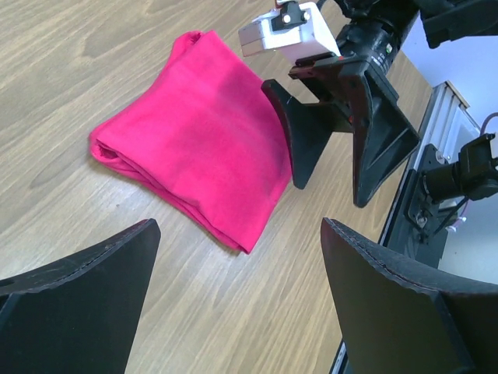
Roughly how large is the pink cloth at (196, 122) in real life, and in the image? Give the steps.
True size ≈ 20.2 cm
Endpoints: (147, 90), (287, 182)
Apparent size = √((287 − 147)² + (182 − 90)²) = 168 px
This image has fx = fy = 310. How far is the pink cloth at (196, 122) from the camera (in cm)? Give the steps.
Distance from the camera = focal length × true size ÷ apparent size = 310 × 20.2 ÷ 168 = 37.3 cm
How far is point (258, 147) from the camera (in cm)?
38.8
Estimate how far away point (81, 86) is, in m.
0.322
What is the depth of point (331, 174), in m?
0.473
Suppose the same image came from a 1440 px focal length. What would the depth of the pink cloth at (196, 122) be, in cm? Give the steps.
Distance from the camera = focal length × true size ÷ apparent size = 1440 × 20.2 ÷ 168 = 173.1 cm
